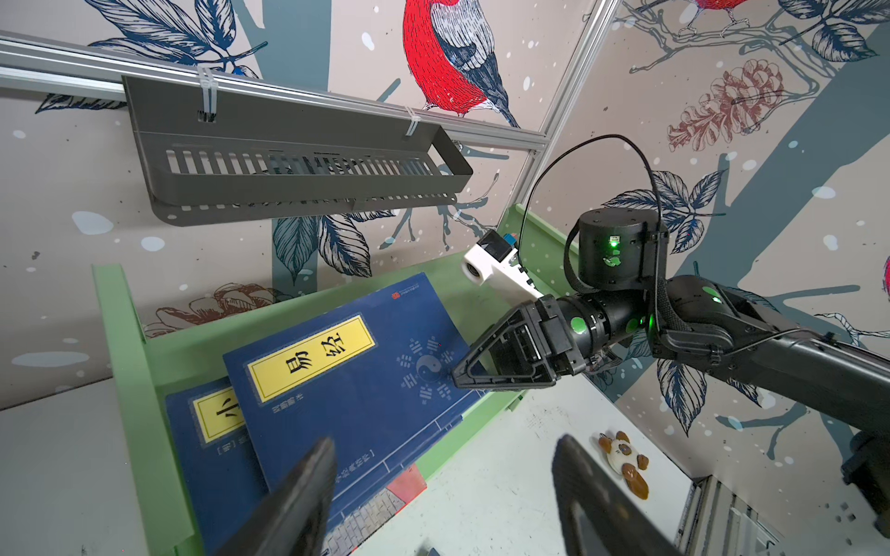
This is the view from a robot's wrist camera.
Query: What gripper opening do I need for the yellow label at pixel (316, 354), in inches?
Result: Maybe 1.2 inches.
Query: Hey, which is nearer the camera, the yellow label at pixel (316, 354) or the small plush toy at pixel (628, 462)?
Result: The yellow label is closer to the camera.
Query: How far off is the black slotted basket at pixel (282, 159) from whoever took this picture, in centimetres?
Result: It's roughly 40.4 centimetres from the lens.
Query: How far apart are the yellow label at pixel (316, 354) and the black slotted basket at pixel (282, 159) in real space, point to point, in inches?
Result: It's about 10.6 inches.
